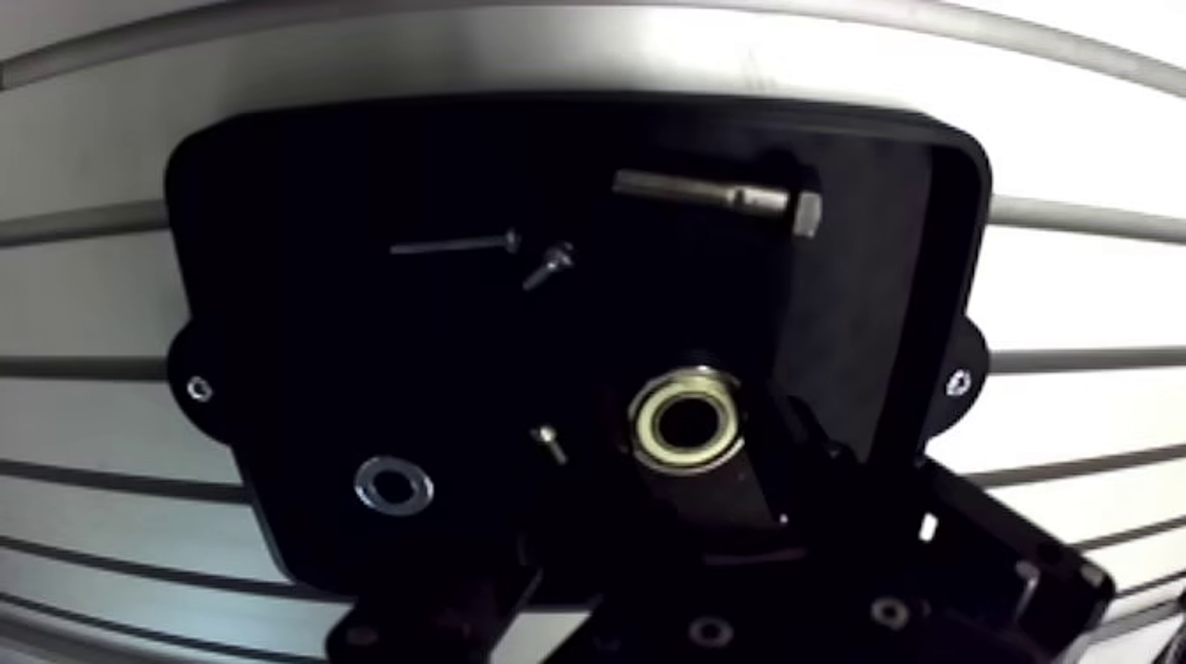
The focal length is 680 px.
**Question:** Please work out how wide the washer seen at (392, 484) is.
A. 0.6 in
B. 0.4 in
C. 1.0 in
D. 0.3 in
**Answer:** C.

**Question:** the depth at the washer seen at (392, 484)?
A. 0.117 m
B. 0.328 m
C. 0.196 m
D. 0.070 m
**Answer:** C.

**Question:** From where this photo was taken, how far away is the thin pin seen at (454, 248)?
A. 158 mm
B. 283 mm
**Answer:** A.

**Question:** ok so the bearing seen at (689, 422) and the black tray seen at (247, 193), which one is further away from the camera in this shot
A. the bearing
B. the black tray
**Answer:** A.

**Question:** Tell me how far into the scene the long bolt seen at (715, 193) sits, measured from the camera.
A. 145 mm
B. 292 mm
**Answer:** A.

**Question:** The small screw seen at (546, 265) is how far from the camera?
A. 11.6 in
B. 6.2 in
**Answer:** B.

